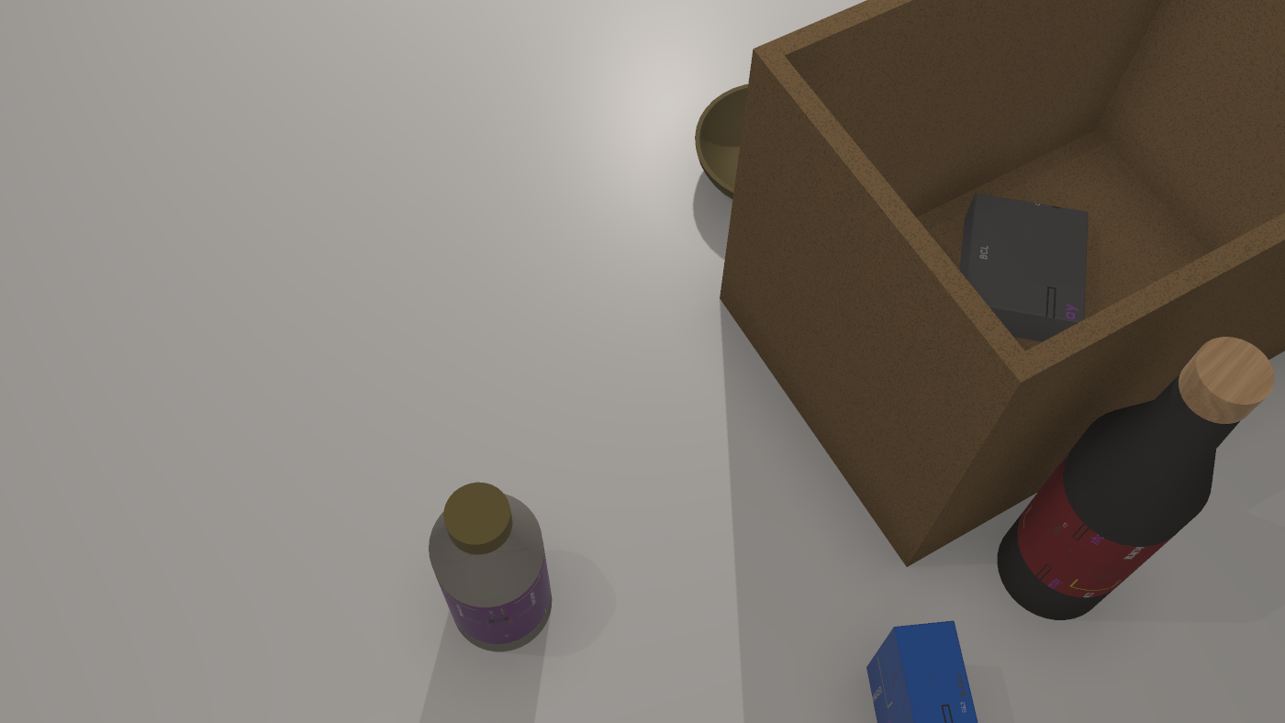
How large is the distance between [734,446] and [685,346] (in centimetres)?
7.2

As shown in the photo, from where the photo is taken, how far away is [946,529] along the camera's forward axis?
647mm

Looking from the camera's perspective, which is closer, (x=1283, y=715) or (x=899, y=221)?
(x=899, y=221)

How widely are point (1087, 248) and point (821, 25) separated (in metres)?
0.298

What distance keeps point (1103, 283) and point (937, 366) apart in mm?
280

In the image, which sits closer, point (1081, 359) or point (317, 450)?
point (1081, 359)

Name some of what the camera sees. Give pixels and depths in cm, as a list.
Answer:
- box (1027, 263): 73.4 cm

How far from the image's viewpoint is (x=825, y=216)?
0.573 m

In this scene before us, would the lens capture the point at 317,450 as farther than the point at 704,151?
No

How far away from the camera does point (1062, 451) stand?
63.9 centimetres

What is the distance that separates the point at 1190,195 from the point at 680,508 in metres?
0.383

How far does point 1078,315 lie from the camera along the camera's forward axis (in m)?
0.717

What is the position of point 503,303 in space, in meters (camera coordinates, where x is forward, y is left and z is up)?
(0.753, 0.086, 0.036)

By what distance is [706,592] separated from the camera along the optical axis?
0.666m

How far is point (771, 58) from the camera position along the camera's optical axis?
0.562 meters

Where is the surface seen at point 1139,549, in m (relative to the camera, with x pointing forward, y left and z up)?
(0.563, -0.230, -0.087)

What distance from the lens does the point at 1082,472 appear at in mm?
552

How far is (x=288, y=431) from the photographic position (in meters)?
0.709
